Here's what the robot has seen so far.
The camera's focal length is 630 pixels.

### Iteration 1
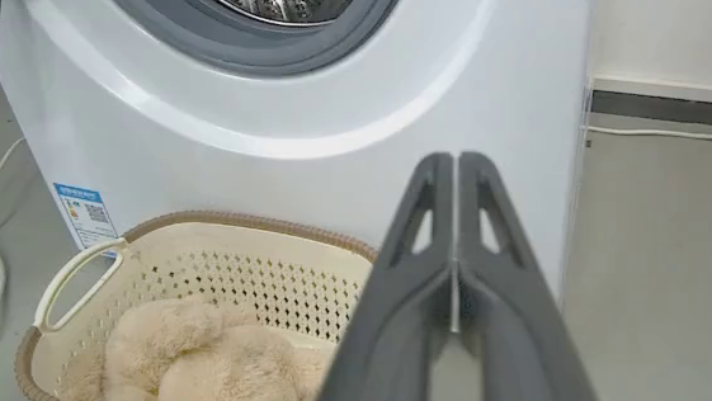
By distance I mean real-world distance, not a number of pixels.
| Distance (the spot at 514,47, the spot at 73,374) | 49.1cm |
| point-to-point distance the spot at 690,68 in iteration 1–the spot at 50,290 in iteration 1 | 91.6cm |
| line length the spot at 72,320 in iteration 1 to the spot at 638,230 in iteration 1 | 67.6cm |

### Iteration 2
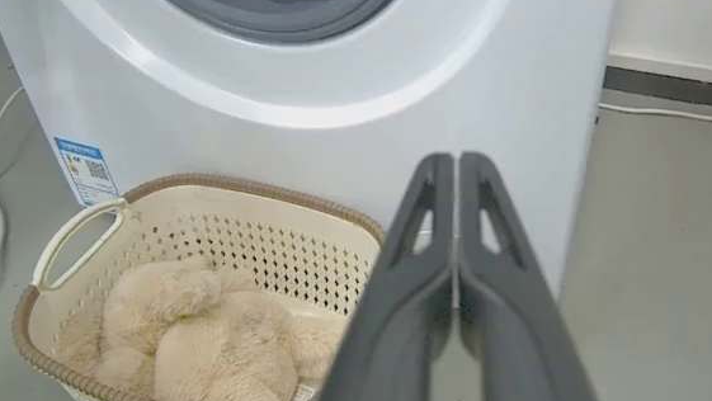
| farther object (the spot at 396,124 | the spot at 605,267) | the spot at 605,267 |
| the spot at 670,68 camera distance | 94.6cm |
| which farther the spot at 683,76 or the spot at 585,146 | the spot at 683,76 |
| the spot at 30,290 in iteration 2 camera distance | 58.8cm |
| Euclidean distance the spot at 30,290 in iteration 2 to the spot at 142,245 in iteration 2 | 12.3cm |
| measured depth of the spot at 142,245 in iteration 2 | 69.0cm |
